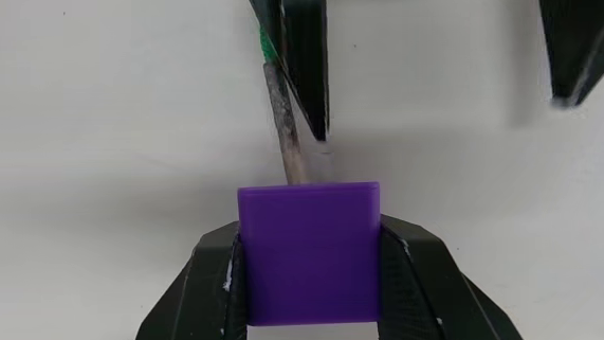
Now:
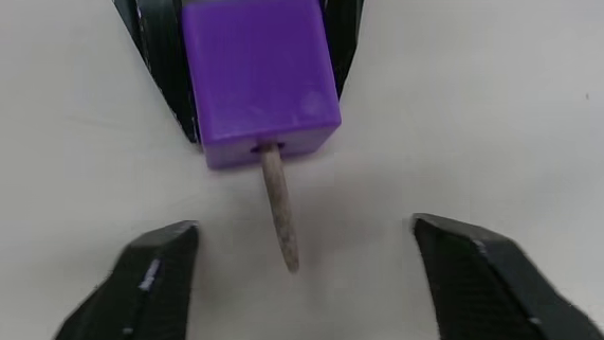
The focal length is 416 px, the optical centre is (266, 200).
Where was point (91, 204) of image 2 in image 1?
[147, 241]
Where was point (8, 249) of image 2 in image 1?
[72, 269]
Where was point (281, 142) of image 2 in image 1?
moved
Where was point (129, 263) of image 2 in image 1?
on the gripper
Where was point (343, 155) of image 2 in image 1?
hidden
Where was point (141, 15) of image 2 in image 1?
moved
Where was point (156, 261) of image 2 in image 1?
on the gripper
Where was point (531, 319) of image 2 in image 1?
on the gripper
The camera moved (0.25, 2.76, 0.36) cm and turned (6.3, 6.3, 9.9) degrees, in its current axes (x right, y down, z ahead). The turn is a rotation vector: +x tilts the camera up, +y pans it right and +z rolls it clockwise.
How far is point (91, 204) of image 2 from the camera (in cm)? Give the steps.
In image 1: (147, 241)
Lens distortion: small
With the camera's turn undone = (147, 241) rotated by (-6.3, -6.3, -9.9) degrees = (106, 316)
Disparity in y = 316 - 204 = 112 px
Pixels from centre = 316 - 200 = 116 px
Depth = (focal length × move down - pixels from centre × move ahead) / disparity = (416 × 2.76 - 116 × 0.36) / 112 = (1148.16 - 41.76) / 112 = 1106.4 / 112 = 9.9 cm
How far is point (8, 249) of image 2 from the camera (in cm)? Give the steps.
In image 1: (72, 269)
Lens distortion: small
With the camera's turn undone = (72, 269) rotated by (-6.3, -6.3, -9.9) degrees = (27, 362)
Disparity in y = 362 - 249 = 113 px
Pixels from centre = 362 - 200 = 162 px
Depth = (focal length × move down - pixels from centre × move ahead) / disparity = (416 × 2.76 - 162 × 0.36) / 113 = (1148.16 - 58.32) / 113 = 1089.84 / 113 = 9.6 cm
